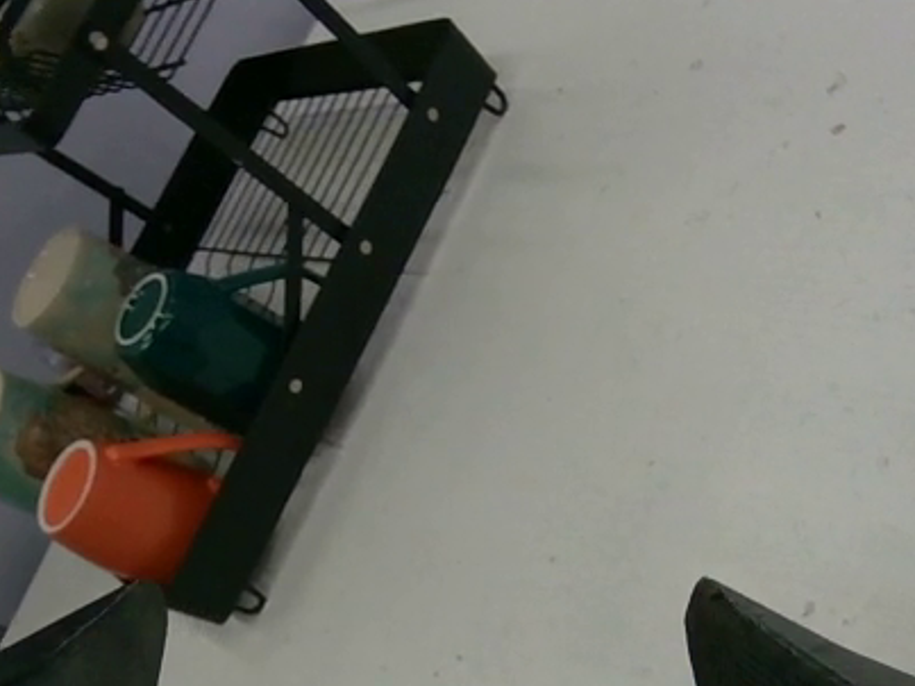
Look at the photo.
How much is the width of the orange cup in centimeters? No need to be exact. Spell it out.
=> Nine centimetres.
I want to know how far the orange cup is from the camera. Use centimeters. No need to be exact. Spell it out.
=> Fifty centimetres.
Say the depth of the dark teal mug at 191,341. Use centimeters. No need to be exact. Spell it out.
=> Fifty centimetres.
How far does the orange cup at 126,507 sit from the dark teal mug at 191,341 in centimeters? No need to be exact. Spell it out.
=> Ten centimetres.
